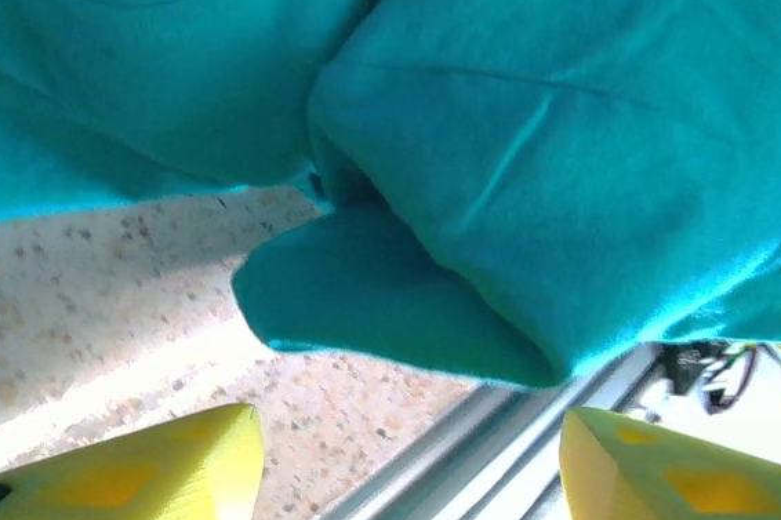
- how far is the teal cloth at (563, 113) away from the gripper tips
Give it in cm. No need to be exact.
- The teal cloth at (563, 113) is 6 cm away.
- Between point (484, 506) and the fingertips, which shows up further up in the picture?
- In the picture, the fingertips appear further up.
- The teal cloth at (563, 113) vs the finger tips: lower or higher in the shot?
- In the shot, the teal cloth at (563, 113) appears higher than the finger tips.
